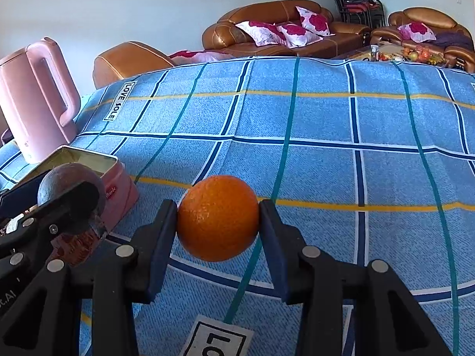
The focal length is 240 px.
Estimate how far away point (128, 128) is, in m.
0.363
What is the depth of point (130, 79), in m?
0.450
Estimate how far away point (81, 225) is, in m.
0.120
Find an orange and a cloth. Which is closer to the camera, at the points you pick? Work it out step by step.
Orange: pixel (218, 212), depth ~ 10.2 cm
Cloth: pixel (324, 136), depth ~ 23.9 cm
Depths: 10.2 < 23.9
Closer: orange
